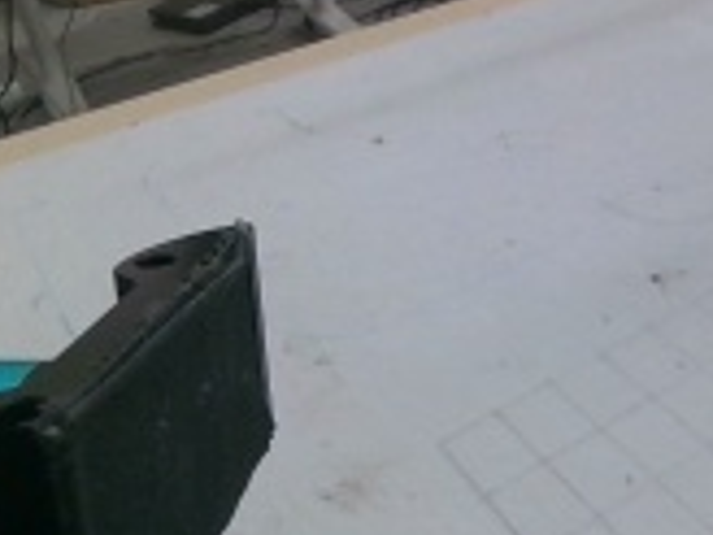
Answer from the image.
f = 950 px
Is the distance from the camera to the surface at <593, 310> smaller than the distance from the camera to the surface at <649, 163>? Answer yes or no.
yes
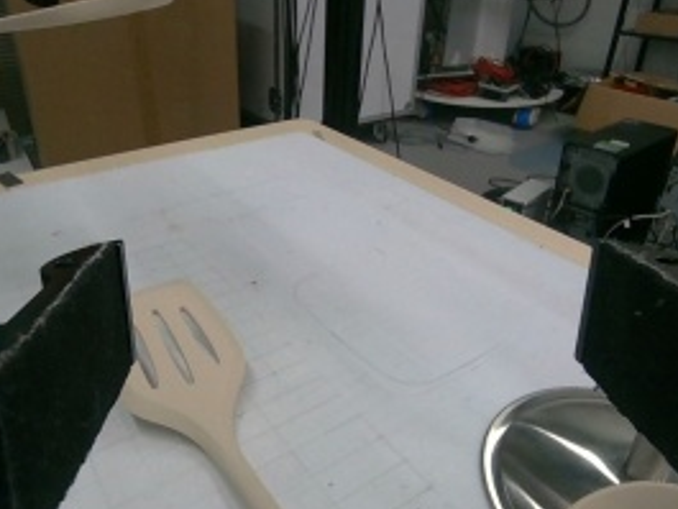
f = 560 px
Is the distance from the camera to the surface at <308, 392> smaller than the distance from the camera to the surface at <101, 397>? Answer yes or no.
no
